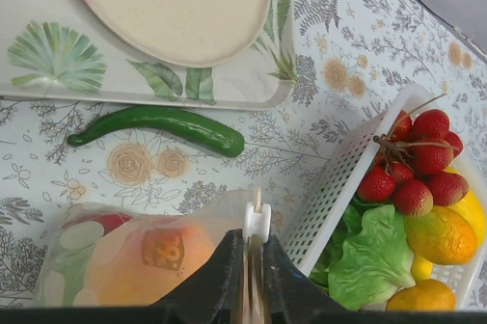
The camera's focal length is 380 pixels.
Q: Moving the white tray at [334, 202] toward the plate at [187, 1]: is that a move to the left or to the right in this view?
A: left
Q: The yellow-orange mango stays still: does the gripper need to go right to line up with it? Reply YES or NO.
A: YES
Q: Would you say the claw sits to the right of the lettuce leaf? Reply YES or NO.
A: NO
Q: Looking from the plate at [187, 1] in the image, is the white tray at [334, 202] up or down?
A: down
